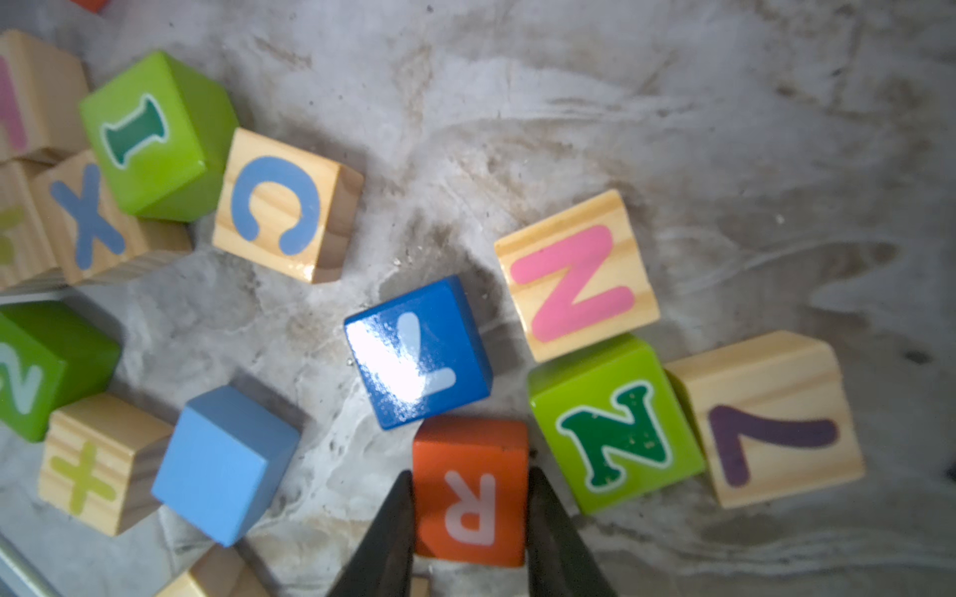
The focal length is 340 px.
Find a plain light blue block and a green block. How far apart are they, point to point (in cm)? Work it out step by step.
Plain light blue block: at (234, 444), depth ≈ 9.2 cm
Green block: at (609, 415), depth ≈ 7.4 cm
Offset in the image plane ≈ 9.6 cm
Depth offset = 9.2 − 7.4 = 1.8 cm
Distance = √(offset in the image plane² + depth offset²) = √(9.6² + 1.8²) = 9.8 cm
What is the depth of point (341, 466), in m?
0.105
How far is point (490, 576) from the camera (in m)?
0.101
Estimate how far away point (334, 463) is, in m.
0.105
